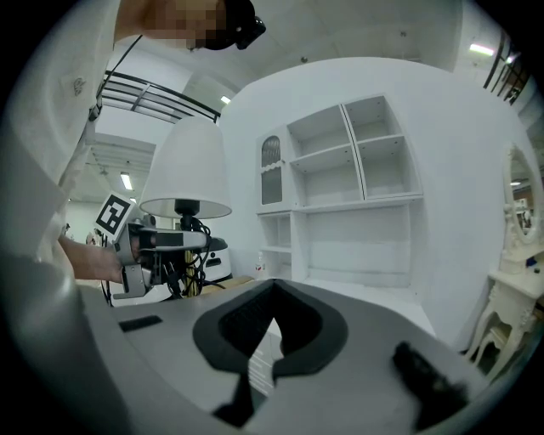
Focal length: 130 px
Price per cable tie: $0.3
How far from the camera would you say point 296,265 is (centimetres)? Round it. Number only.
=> 79
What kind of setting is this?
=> A large indoor space with furniture.
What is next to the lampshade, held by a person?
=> A gripper device with a black-and-white square marker is next to the lampshade.
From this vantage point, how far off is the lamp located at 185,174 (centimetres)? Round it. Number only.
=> 15
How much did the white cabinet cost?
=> Can't tell from the photo.
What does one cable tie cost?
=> $0.3
